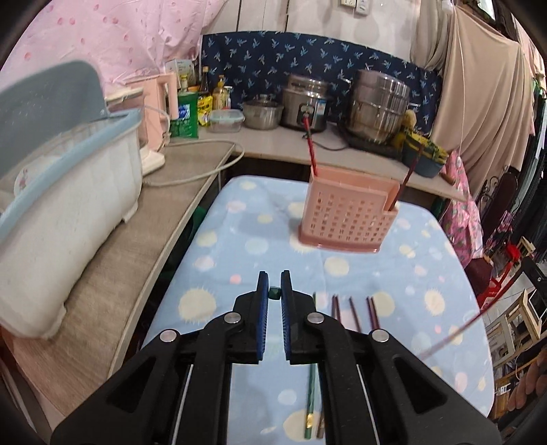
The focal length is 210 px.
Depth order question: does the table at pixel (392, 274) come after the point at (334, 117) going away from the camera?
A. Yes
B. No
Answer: B. No
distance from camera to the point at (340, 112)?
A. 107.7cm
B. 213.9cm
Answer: A. 107.7cm
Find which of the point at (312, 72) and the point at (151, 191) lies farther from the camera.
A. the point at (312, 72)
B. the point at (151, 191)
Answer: A. the point at (312, 72)
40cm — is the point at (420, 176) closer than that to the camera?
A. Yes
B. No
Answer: B. No
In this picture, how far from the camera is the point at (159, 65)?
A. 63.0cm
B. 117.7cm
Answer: A. 63.0cm
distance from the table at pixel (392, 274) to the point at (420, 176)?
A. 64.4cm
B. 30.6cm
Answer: A. 64.4cm
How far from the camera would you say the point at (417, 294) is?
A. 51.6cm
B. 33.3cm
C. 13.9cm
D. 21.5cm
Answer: B. 33.3cm
